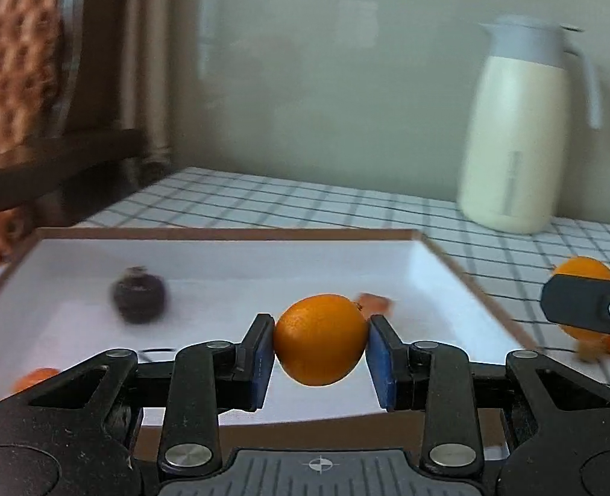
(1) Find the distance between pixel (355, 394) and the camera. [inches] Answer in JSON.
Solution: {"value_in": 10.3}
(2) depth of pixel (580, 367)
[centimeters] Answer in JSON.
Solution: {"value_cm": 28.0}
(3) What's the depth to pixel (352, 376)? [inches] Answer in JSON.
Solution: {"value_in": 10.9}
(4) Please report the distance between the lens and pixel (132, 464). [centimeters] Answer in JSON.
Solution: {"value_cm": 5.9}
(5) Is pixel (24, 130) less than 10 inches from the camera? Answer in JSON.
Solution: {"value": false}
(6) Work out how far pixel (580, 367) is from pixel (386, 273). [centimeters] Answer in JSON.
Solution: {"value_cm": 18.7}
